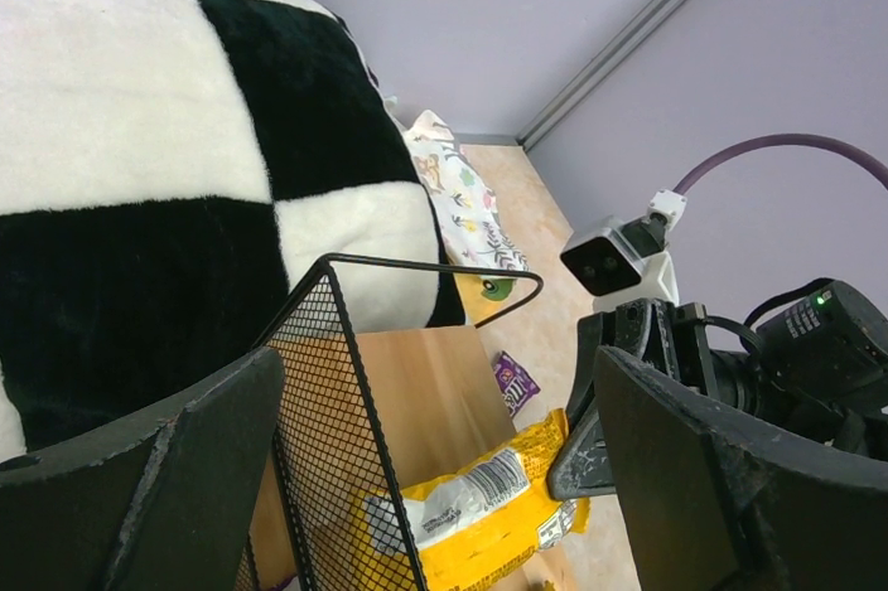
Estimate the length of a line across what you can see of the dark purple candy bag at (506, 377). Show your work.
True size ≈ 5.4 cm
Edge pixels: (495, 363), (525, 403)
Size in pixels = sqrt((525 - 495)^2 + (403 - 363)^2) = 50 px
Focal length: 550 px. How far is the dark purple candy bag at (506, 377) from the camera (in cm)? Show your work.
Distance = focal length * true size / size in pixels = 550 * 5.4 / 50 = 59.4 cm
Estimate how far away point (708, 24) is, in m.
0.762
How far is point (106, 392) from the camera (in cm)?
26.1
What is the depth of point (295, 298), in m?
0.246
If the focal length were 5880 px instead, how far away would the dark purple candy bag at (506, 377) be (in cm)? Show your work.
Distance = focal length * true size / size in pixels = 5880 * 5.4 / 50 = 635.0 cm
